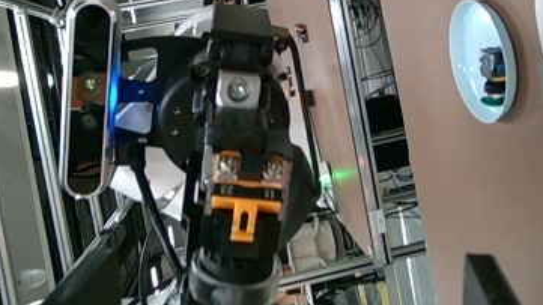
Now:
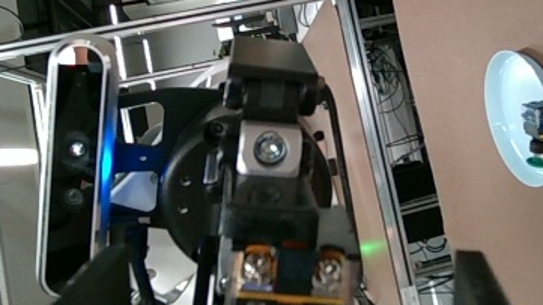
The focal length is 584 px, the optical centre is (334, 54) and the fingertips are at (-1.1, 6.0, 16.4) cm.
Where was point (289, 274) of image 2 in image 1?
[248, 168]
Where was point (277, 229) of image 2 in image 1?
[241, 141]
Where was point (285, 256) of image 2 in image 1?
[245, 157]
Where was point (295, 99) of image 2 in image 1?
[257, 55]
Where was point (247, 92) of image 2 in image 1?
[223, 49]
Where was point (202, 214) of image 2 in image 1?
[189, 135]
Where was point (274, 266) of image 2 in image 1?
[239, 164]
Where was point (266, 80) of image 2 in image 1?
[237, 41]
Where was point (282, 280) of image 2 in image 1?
[243, 172]
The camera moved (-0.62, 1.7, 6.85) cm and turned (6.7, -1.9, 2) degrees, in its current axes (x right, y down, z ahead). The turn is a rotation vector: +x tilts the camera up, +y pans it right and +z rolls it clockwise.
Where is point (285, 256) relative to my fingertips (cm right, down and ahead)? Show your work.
Same point in image 1: (245, 157)
Lens distortion: too large to triangulate
Estimated depth ≈ 18.9 cm
Right of the camera = (x - centre x) × depth / focal length = (285 - 334) × 18.9 / 584 = -1.6 cm
Down from the camera = (y - centre y) × depth / focal length = (256 - 54) × 18.9 / 584 = 6.5 cm
From the fingertips = (right, down, depth) - fingertips = (-1.6, 6.5, 18.9) - (-1.1, 6.0, 16.4) = (-0.5, 0.5, 2.5) cm
Between the fingers? no
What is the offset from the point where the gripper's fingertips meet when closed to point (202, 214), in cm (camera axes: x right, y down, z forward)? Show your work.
Same point in image 1: (189, 135)
Lens distortion: small, but the point shifts too little to triangulate reliably
Estimated depth ≈ 29.4 cm
Right of the camera = (x - centre x) × depth / focal length = (202 - 334) × 29.4 / 584 = -6.6 cm
Down from the camera = (y - centre y) × depth / focal length = (214 - 54) × 29.4 / 584 = 8.1 cm
From the fingertips = (right, down, depth) - fingertips = (-6.6, 8.1, 29.4) - (-1.1, 6.0, 16.4) = (-5.5, 2.1, 13.0) cm
Between the fingers? no
